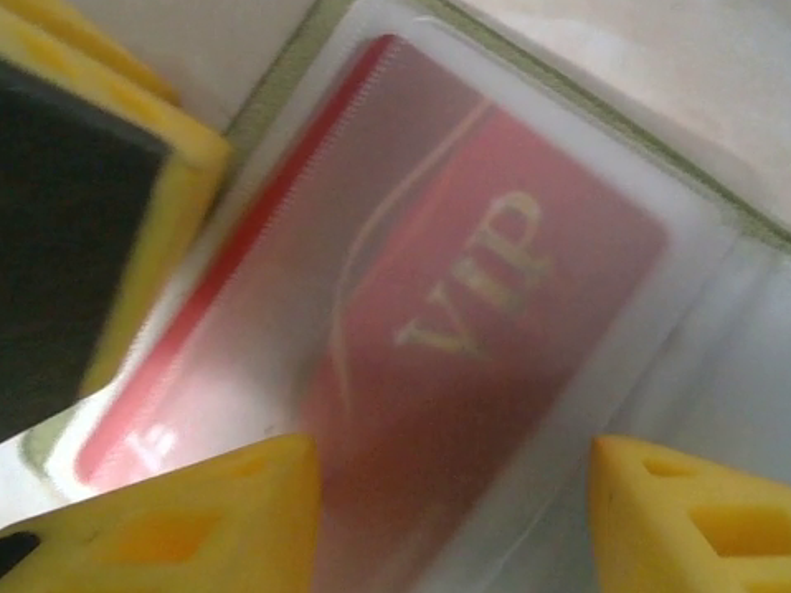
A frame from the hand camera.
How far ahead along the tool axis is the red card at (466, 296) from the TCP?
(A) 33mm (B) 21mm
B

For alignment with the red card at (466, 296), what lateral step should the arm take? Measure in millimeters. Roughly is fine.
2mm right

Up or down from the gripper's aim in the wrist cam: how far to the red card at (466, 296)? Measure in millimeters. Roughly is fine.
15mm up

